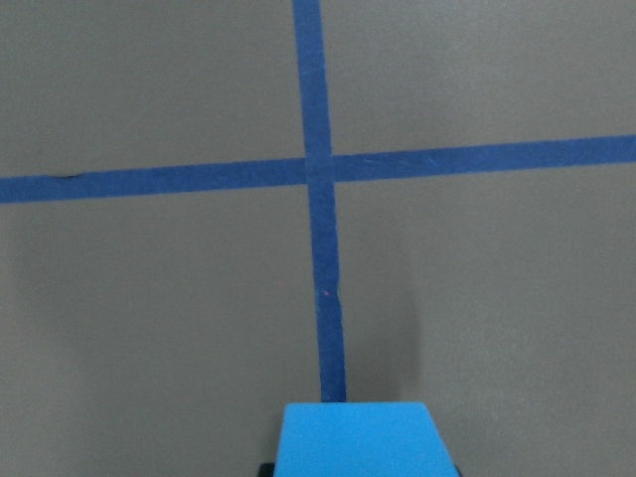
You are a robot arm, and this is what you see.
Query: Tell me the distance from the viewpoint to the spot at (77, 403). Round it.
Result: 18 centimeters
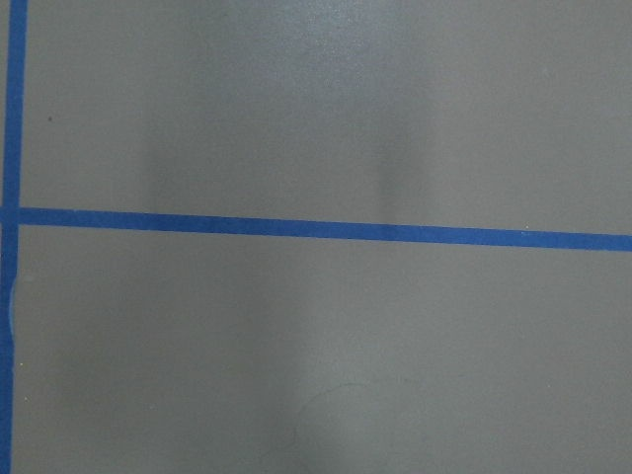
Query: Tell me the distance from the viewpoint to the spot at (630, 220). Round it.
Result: 29 centimeters
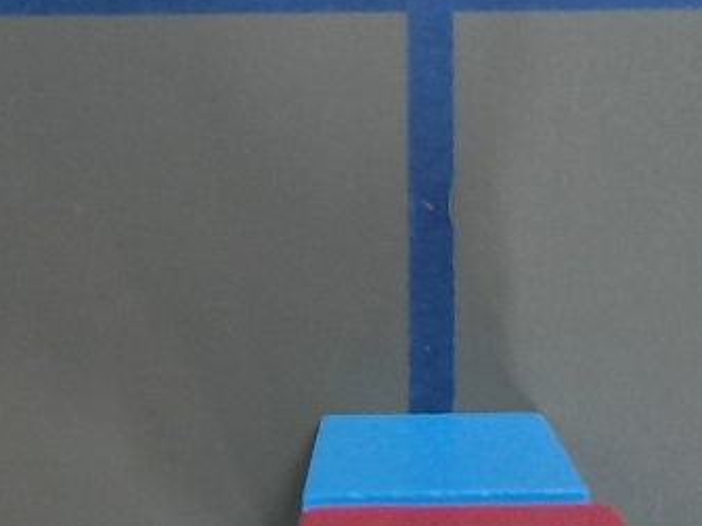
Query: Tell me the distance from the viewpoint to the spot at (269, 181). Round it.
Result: 21 centimeters
